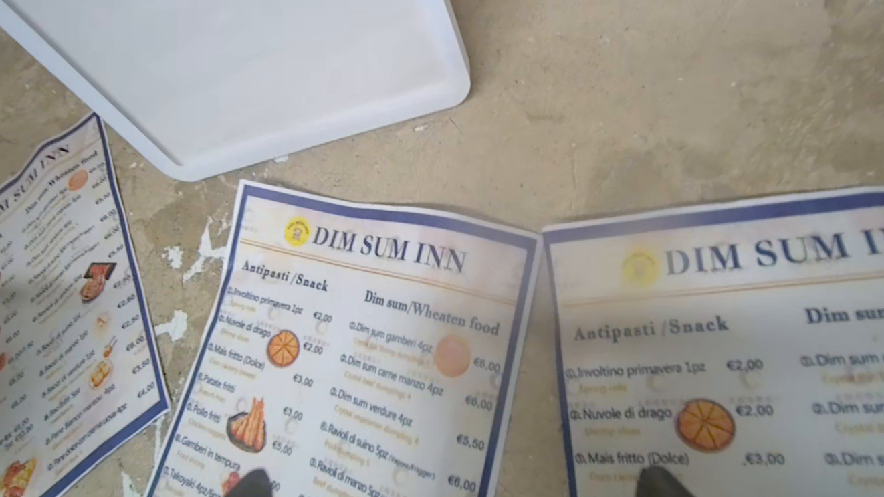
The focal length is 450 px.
(1) Someone told to hand over the left one of the menus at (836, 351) and the menu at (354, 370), as seen in this photo, gives the menus. Was that wrong?
Solution: yes
(2) If this photo were rotated a quarter turn anticlockwise, which part would the menus end up in, top or bottom?
Solution: top
